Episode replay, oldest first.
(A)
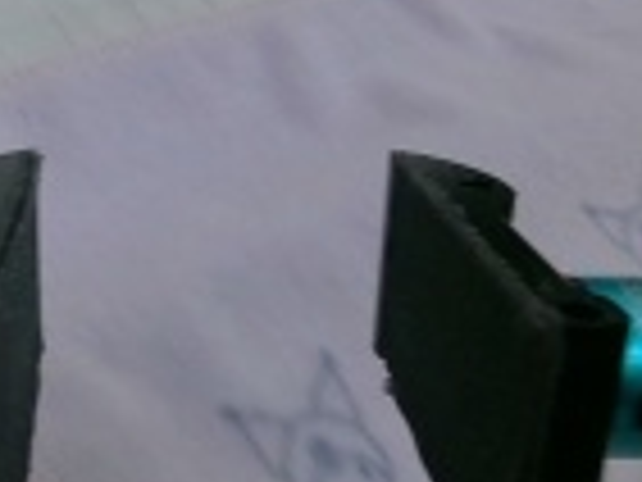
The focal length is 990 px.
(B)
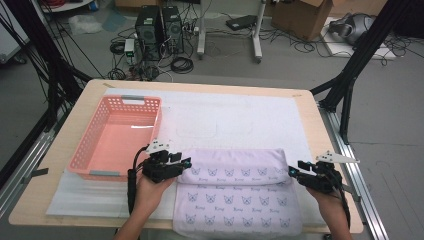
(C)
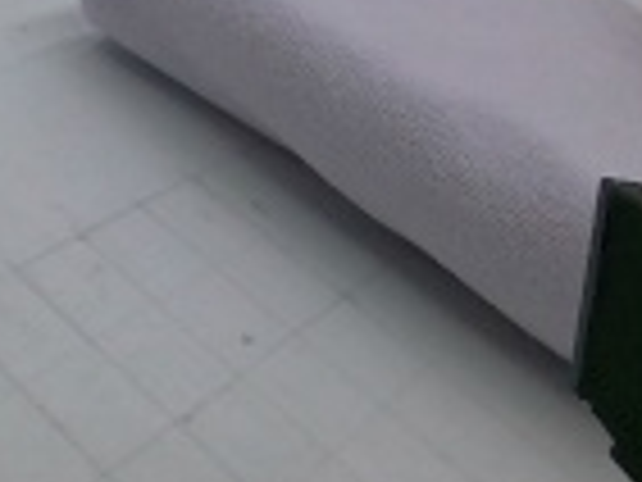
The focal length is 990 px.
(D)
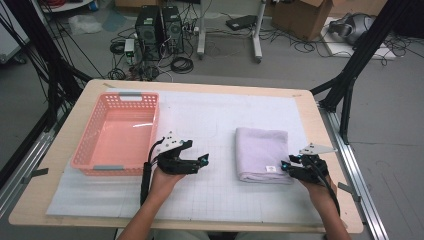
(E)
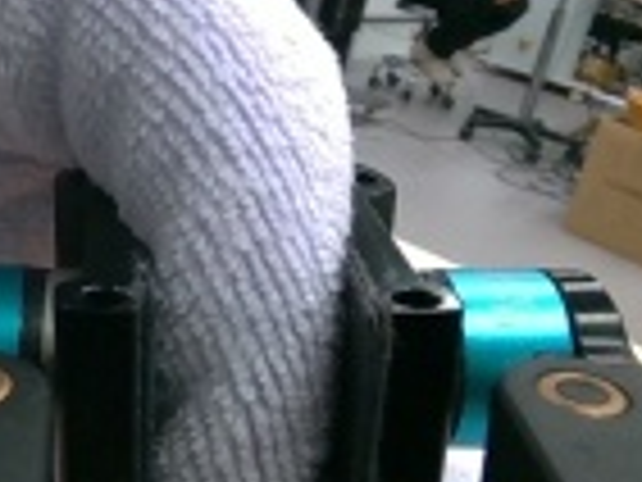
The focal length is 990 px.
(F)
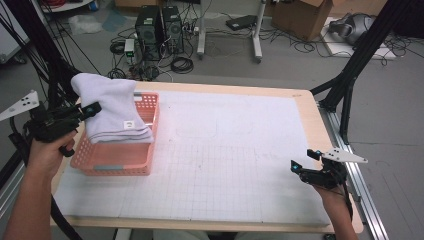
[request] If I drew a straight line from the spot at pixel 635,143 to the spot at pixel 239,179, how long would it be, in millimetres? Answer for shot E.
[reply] 3171 millimetres
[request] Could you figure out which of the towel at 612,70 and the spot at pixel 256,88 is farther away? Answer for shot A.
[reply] the towel at 612,70
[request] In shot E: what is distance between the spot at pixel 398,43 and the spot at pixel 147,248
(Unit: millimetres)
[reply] 4600 millimetres
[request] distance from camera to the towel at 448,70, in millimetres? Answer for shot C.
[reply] 247 millimetres
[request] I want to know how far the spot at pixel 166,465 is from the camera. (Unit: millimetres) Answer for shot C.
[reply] 182 millimetres
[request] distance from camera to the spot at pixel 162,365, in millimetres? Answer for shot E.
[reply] 83 millimetres
